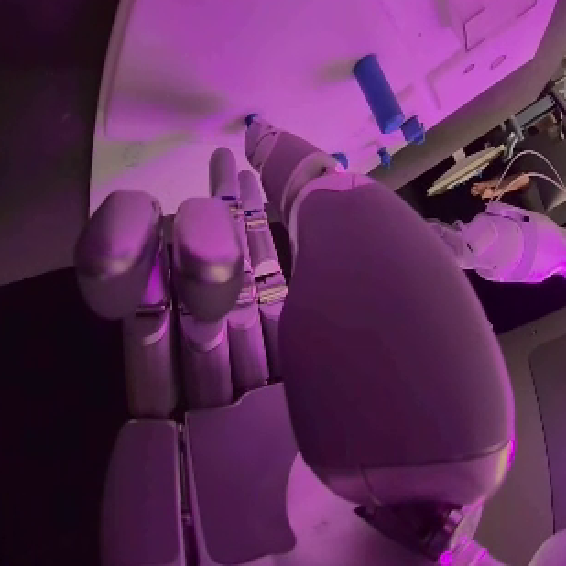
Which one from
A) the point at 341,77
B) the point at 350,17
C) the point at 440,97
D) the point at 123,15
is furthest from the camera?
the point at 440,97

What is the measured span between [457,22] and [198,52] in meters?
0.16

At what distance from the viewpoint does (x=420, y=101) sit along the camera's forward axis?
20.0cm

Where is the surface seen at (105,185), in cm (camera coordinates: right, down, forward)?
(-11.9, -4.6, 13.5)

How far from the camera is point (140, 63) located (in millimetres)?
75

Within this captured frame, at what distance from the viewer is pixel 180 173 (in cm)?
16.4

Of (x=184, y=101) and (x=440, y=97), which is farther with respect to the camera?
(x=440, y=97)

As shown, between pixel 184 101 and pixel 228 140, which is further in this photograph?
pixel 228 140

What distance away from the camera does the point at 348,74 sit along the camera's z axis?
0.448 feet

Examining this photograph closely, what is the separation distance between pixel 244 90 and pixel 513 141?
5.093 ft

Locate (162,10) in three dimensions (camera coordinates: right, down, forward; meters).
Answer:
(-0.047, -0.075, 0.060)

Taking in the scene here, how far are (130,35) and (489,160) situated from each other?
1805 mm

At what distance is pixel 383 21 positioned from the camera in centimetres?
9.9

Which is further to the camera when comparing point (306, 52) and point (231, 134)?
point (231, 134)

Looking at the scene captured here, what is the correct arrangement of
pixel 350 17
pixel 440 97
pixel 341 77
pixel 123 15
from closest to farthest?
pixel 123 15
pixel 350 17
pixel 341 77
pixel 440 97

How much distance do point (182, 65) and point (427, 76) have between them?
0.666 ft

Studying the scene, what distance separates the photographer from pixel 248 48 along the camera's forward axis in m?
0.09

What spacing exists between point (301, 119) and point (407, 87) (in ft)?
0.35

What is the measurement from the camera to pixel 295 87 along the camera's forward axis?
0.435 feet

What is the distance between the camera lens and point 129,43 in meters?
0.07

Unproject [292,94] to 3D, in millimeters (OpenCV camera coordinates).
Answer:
(4, -96, 139)

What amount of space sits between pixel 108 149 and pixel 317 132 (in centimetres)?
16.3

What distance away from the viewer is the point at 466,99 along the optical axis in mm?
235
